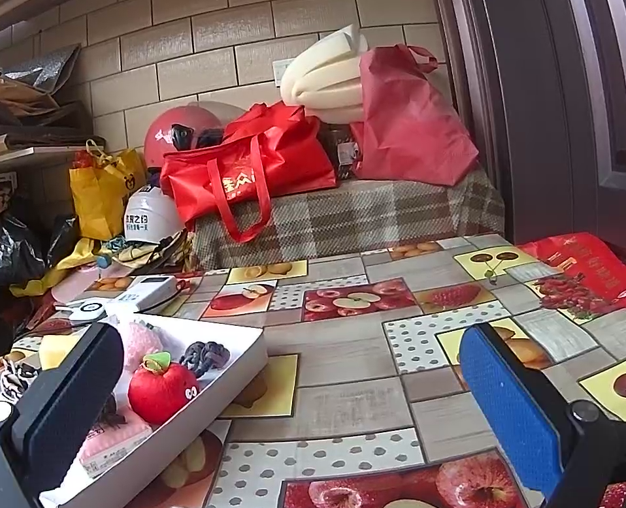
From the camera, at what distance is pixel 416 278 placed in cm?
62.4

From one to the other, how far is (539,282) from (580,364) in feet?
0.691

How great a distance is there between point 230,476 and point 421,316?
314 millimetres

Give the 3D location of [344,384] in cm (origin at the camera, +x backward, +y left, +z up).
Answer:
(-38.7, -3.2, -13.0)

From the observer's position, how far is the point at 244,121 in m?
0.933

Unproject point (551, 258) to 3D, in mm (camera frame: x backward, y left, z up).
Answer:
(-778, -523, -22)

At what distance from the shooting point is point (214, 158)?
0.905 metres

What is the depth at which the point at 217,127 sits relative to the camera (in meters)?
1.036

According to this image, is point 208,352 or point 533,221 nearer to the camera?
point 208,352

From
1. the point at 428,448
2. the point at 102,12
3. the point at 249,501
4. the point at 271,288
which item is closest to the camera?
the point at 249,501

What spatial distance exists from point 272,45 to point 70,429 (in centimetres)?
124.9

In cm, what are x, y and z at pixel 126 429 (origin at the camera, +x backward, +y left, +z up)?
(-28.3, 14.8, -14.8)

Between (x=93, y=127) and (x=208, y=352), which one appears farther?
(x=93, y=127)

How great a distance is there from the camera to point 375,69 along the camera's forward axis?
2.670 feet

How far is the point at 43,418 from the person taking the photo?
68mm

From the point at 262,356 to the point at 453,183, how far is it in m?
0.580

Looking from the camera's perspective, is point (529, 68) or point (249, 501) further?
point (529, 68)

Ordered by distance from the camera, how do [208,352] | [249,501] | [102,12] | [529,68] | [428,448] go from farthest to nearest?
[102,12]
[529,68]
[208,352]
[428,448]
[249,501]

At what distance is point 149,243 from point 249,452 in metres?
0.834

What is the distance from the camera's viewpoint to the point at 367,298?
1.918 feet

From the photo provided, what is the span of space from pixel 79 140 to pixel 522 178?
1.245 m

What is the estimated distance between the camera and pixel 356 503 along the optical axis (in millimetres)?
233

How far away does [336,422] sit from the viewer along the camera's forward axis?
1.080ft
